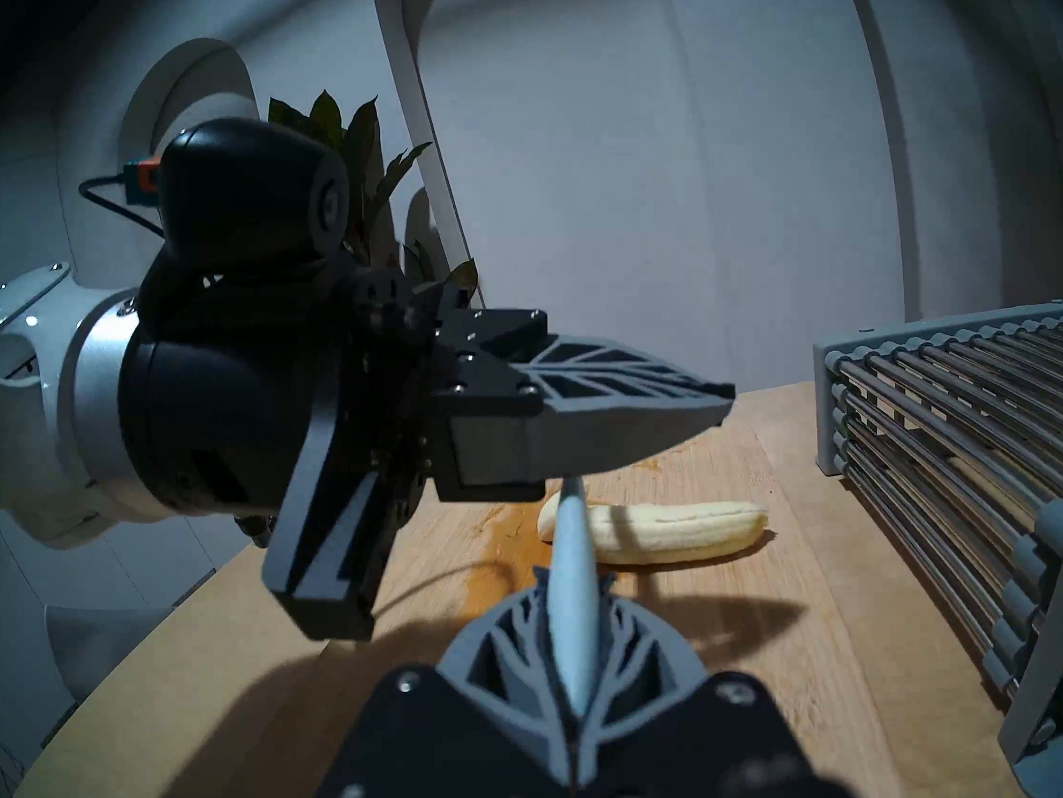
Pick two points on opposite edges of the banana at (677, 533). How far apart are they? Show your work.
Actual size ≈ 2.8 cm
Edge pixels: (677, 505), (678, 561)
Size in pixels = sqrt((678 - 677)^2 + (561 - 505)^2) = 56 px
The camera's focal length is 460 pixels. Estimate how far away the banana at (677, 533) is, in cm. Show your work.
Depth = focal length * actual size / size in pixels = 460 * 2.8 / 56 = 23.0 cm
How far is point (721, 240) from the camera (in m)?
1.24
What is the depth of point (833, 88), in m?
1.02
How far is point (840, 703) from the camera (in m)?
0.14
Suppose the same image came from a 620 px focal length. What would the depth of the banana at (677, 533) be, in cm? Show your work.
Depth = focal length * actual size / size in pixels = 620 * 2.8 / 56 = 31.0 cm
